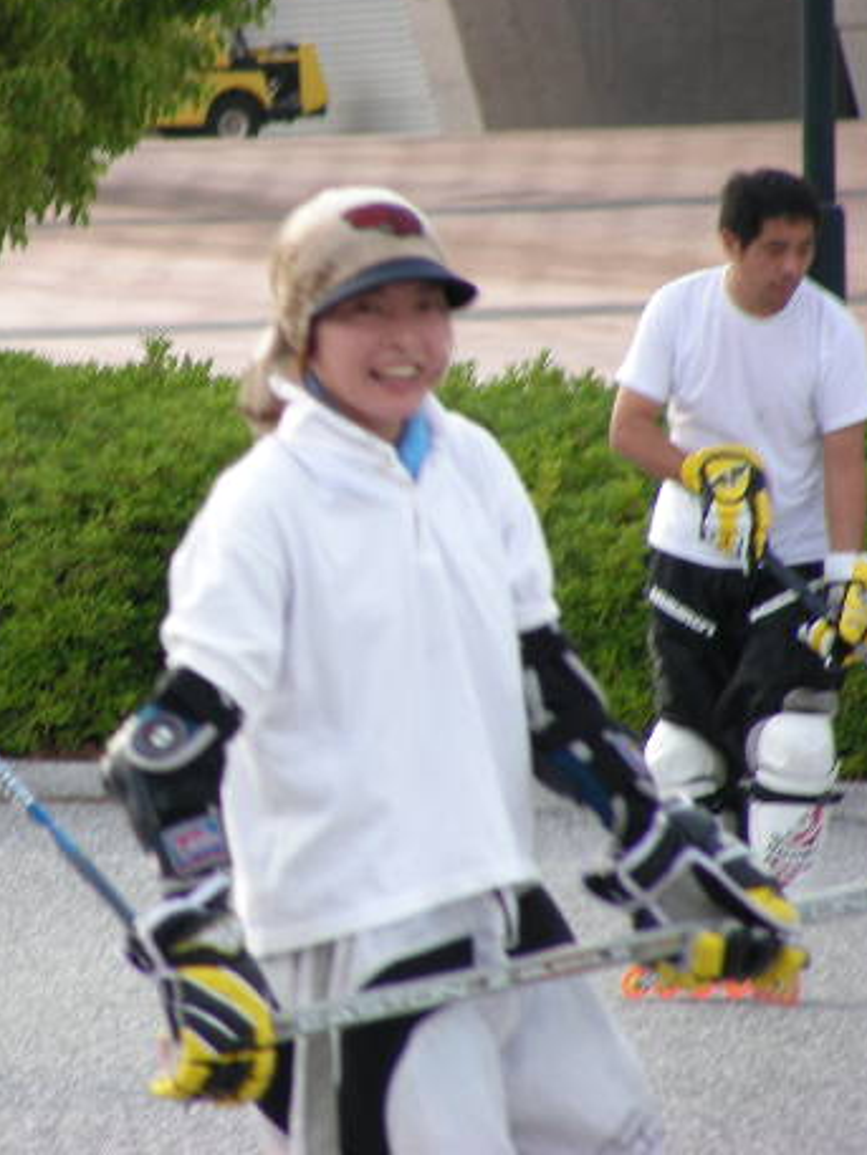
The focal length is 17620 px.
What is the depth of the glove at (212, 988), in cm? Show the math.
Edge pixels: (191, 883), (232, 1105)
Physical size ≈ 24.6 cm
Size in the image = √((232 − 191)² + (1105 − 883)²) = 226 px
Depth = focal length × physical size / size in the image = 17620 × 24.6 / 226 = 1917.9 cm
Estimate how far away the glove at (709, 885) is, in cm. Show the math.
Edge pixels: (645, 833), (790, 992)
Physical size ≈ 23.5 cm
Size in the image = √((790 − 645)² + (992 − 833)²) = 215 px
Depth = focal length × physical size / size in the image = 17620 × 23.5 / 215 = 1925.9 cm
